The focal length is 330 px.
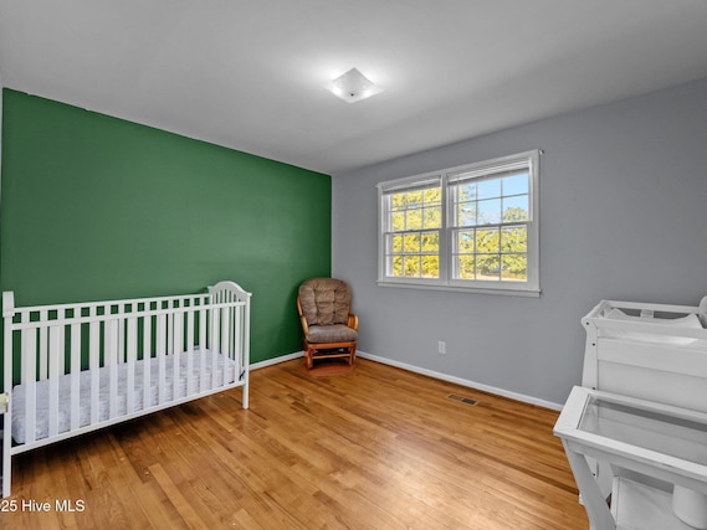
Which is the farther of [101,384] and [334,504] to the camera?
[101,384]

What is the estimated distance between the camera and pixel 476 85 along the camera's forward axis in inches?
85.9

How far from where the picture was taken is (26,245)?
246 centimetres

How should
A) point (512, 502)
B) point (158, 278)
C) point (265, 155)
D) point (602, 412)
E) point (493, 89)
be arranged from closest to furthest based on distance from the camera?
point (602, 412), point (512, 502), point (493, 89), point (158, 278), point (265, 155)

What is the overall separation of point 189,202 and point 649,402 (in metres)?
3.60

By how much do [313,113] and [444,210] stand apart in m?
1.57

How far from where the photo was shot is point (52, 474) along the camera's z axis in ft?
6.39

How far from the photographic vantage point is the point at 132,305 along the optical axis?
287cm

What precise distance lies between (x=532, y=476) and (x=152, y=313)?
8.48ft

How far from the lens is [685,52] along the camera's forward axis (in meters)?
1.80

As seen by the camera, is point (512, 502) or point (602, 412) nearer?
point (602, 412)

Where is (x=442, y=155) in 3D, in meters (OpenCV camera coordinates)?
(0.92, -1.12, 3.39)

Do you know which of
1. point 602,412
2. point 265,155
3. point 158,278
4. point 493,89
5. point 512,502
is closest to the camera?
point 602,412

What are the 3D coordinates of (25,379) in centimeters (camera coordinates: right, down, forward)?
(-177, 62, 189)

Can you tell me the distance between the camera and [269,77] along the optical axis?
7.14 feet

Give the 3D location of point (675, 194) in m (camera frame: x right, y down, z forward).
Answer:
(2.15, -0.47, 2.13)

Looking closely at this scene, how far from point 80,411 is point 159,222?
1617 mm

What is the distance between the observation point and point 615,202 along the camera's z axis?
2360 millimetres

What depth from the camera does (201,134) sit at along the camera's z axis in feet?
10.5

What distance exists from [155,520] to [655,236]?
3.36m

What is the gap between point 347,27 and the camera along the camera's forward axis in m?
1.70

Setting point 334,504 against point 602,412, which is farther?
point 334,504

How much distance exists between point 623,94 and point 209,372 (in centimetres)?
364
